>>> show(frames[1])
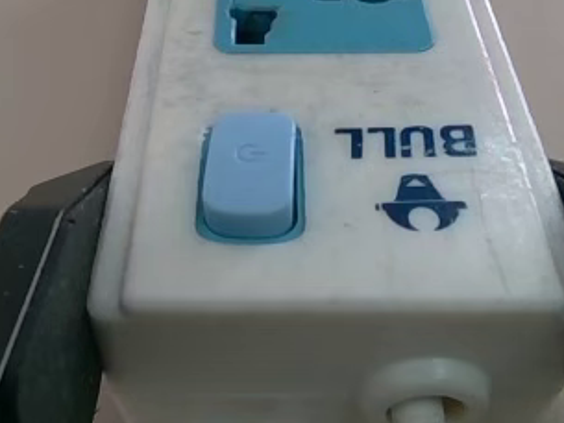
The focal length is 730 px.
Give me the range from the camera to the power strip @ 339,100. 10.0 cm
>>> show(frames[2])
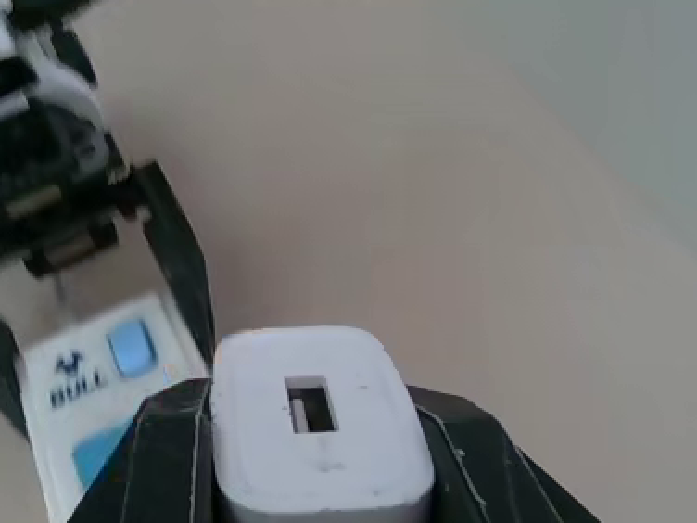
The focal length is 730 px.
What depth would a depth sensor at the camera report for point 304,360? 8.6 cm
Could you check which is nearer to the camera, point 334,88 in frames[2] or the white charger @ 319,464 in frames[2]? the white charger @ 319,464 in frames[2]
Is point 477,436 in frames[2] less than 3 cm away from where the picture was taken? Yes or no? no
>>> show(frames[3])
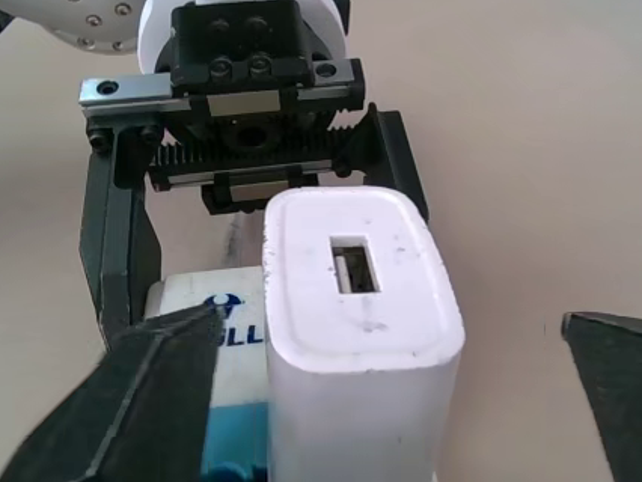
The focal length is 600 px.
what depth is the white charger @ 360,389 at 7.9 cm
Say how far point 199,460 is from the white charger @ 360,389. 3.3 cm
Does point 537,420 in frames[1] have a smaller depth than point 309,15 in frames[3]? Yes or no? yes
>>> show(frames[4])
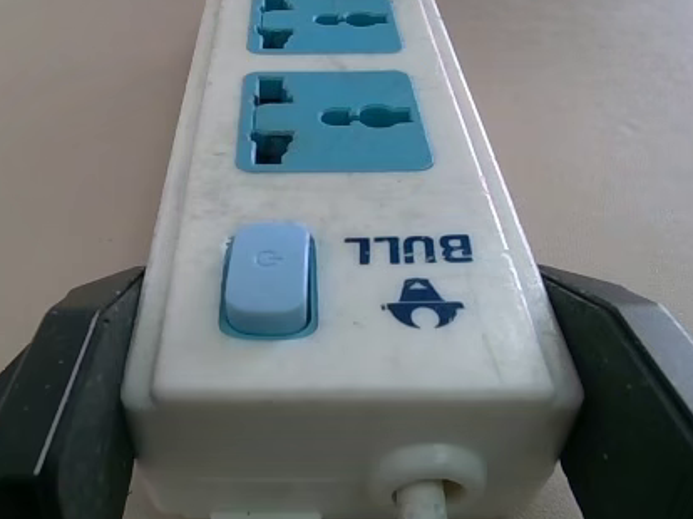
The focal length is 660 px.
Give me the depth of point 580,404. 8.2 cm
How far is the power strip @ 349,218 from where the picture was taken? 10.1 cm
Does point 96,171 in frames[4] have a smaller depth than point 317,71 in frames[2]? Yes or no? yes
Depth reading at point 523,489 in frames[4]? 9.4 cm
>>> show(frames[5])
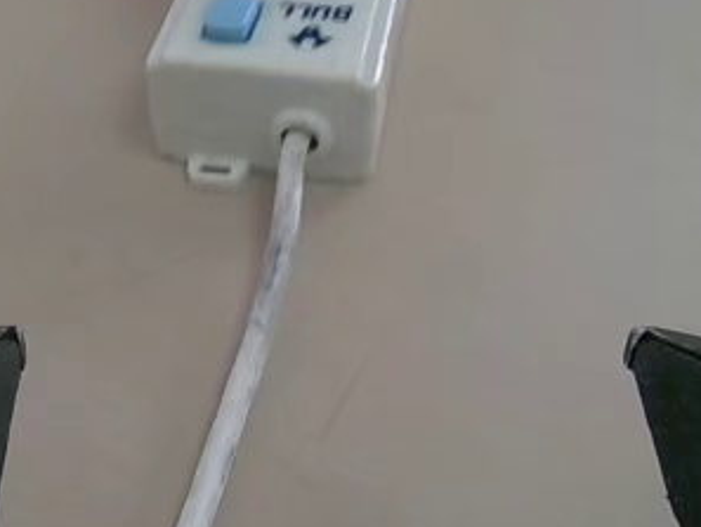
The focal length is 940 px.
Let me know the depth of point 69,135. 25.3 cm
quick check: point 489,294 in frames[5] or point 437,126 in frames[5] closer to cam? point 489,294 in frames[5]
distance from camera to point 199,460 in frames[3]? 9.5 cm
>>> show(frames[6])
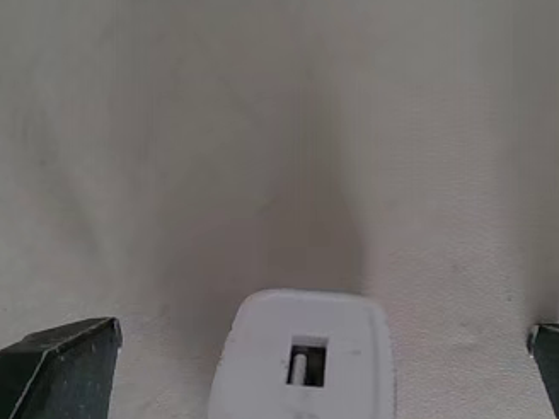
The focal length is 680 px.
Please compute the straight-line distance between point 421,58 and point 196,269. 4.8 cm
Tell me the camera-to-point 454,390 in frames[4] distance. 8.0 cm
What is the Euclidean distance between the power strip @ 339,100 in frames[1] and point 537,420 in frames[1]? 5.1 cm
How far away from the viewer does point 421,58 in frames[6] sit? 9.5 cm
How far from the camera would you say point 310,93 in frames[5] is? 22.4 cm
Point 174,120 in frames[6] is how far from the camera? 10.2 cm
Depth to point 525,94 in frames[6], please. 9.6 cm
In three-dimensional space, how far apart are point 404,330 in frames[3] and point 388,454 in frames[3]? 2.0 cm
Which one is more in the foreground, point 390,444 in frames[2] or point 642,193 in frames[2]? point 390,444 in frames[2]
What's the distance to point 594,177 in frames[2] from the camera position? 34.1 cm
